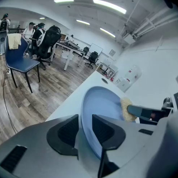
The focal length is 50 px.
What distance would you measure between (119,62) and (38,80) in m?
4.458

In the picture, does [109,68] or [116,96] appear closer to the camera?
[116,96]

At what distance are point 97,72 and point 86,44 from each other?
5.904 meters

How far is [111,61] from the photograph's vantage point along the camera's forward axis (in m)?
4.872

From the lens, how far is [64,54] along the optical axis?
248.0 cm

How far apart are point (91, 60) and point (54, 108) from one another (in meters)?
3.678

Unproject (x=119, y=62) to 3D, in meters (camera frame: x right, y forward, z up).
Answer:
(2.091, 3.240, 1.771)

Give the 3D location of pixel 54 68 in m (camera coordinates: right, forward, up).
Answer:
(-1.079, 1.458, 0.640)

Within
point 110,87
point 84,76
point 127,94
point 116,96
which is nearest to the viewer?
point 116,96

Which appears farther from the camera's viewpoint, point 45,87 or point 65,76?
point 65,76

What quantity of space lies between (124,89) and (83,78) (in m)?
1.389

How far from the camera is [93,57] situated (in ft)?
11.626

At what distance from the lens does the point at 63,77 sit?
4.588ft

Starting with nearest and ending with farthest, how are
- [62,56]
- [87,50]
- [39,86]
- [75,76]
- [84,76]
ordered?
[39,86]
[75,76]
[84,76]
[62,56]
[87,50]

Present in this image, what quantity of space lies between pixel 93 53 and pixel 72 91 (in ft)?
11.501

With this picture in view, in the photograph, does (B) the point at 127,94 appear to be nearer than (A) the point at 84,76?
Yes

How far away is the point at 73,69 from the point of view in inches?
82.42

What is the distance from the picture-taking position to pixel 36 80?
0.871 metres

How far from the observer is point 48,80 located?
3.498 ft

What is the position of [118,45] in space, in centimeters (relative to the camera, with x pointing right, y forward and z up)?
(281.6, 396.4, 401.2)

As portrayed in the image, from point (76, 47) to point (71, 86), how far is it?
136.6cm

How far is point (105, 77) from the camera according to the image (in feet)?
7.014

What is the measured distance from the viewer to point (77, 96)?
0.175 m
